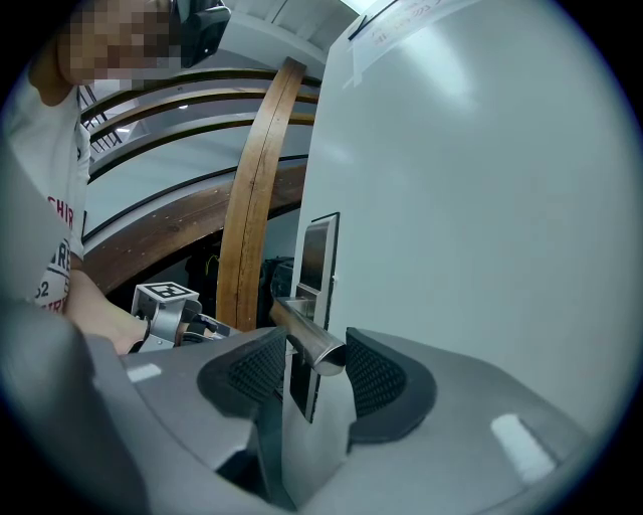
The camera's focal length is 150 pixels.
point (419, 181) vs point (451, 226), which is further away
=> point (419, 181)
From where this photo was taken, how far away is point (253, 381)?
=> roughly 2.4 in
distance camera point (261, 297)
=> roughly 46.2 in
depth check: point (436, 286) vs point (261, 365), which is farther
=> point (436, 286)
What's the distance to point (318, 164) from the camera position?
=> roughly 10.1 in
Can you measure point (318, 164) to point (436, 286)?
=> roughly 10.5 in
